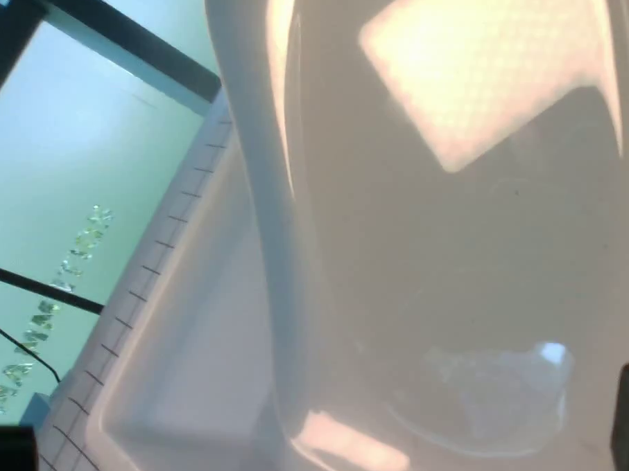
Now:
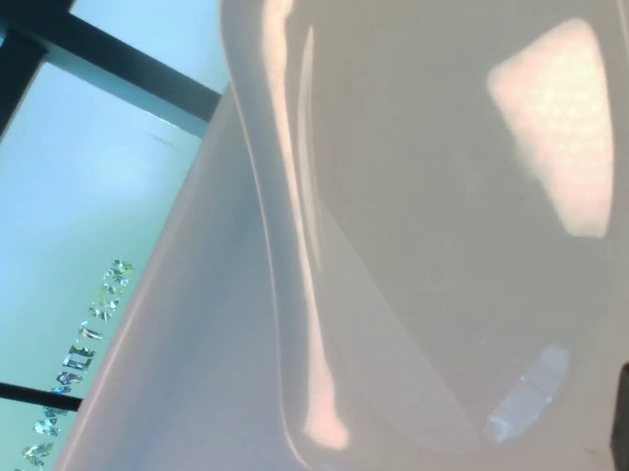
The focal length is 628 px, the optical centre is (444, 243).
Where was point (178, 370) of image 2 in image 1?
[217, 260]
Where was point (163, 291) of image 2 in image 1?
[212, 210]
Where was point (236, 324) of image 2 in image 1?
[253, 236]
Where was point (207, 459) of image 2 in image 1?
[229, 319]
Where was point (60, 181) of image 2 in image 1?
[49, 129]
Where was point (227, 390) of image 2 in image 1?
[244, 277]
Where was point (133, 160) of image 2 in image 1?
[115, 115]
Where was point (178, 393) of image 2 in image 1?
[216, 274]
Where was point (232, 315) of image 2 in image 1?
[251, 230]
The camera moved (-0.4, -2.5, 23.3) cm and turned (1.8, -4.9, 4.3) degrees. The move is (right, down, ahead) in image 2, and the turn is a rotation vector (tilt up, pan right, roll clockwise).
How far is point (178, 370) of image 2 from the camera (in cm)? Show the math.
Same point in image 1: (217, 260)
Lens distortion: small
Corrected for the turn = (217, 260) rotated by (-1.8, 4.9, -4.3) degrees = (278, 294)
Shift in x = 278 - 178 = 100 px
Pixels from centre = 278 - 444 = -166 px
Depth = (focal length * move right - pixels from centre * move ahead) / shift = (628 * (-0.4) - (-166) * 23.3) / 100 = (-251.2 - (-3867.8)) / 100 = 3616.6 / 100 = 36.2 cm
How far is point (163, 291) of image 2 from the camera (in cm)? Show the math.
Same point in image 1: (212, 210)
Lens distortion: small
Corrected for the turn = (212, 210) rotated by (-1.8, 4.9, -4.3) degrees = (270, 245)
Shift in x = 270 - 163 = 107 px
Pixels from centre = 270 - 444 = -174 px
Depth = (focal length * move right - pixels from centre * move ahead) / shift = (628 * (-0.4) - (-174) * 23.3) / 107 = (-251.2 - (-4054.2)) / 107 = 3803 / 107 = 35.5 cm
